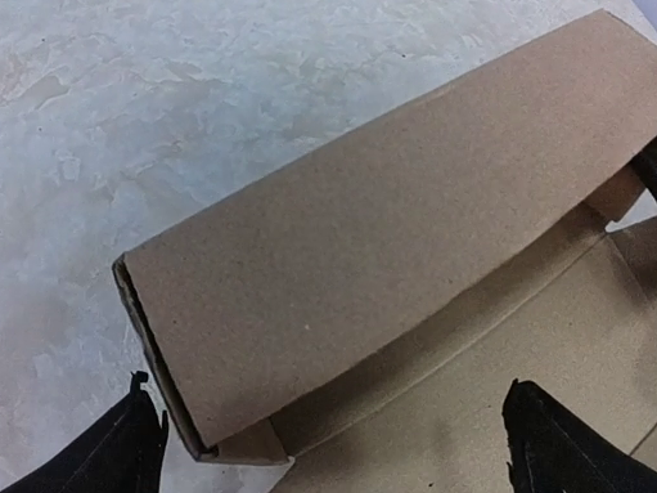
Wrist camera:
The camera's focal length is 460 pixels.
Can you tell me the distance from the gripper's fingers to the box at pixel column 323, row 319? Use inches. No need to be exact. roughly 1 inch
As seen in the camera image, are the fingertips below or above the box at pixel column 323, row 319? below
